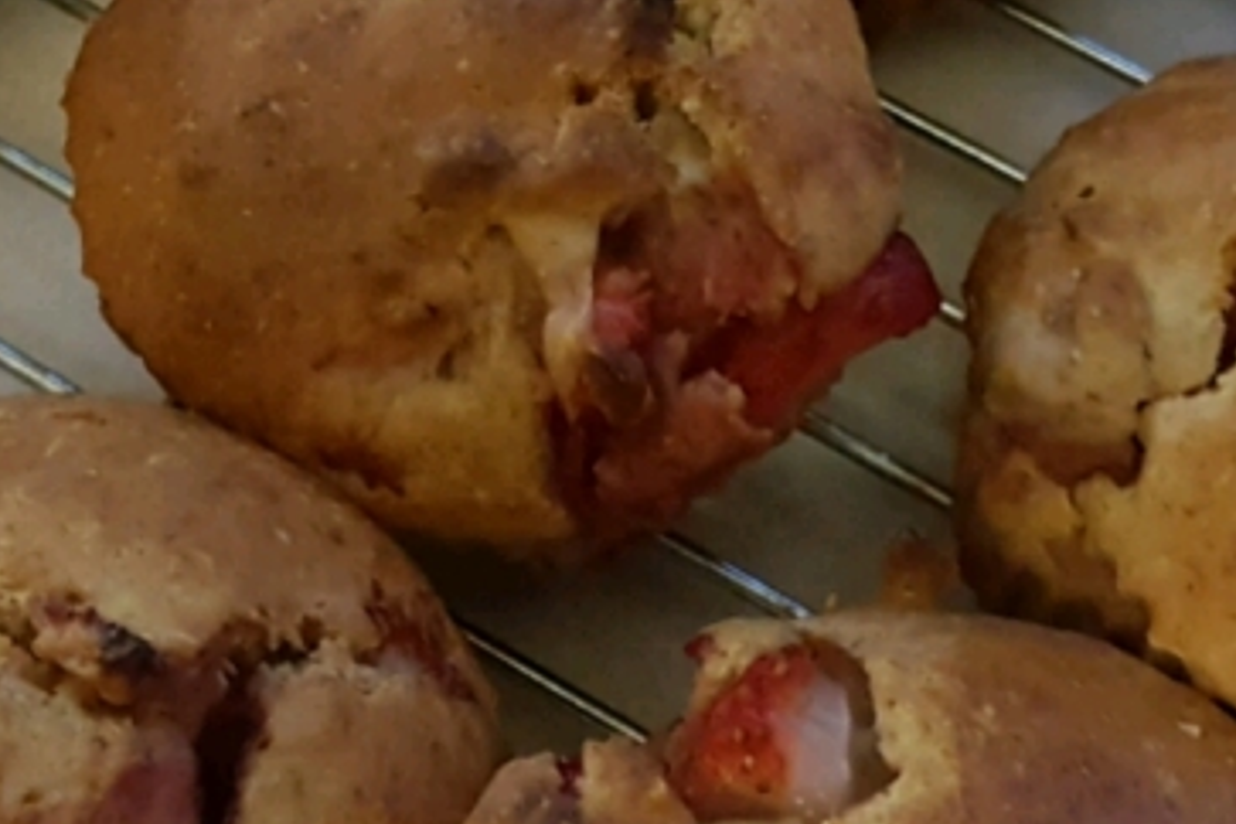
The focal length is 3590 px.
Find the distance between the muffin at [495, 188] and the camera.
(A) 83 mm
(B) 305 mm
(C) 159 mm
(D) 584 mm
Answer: (B)
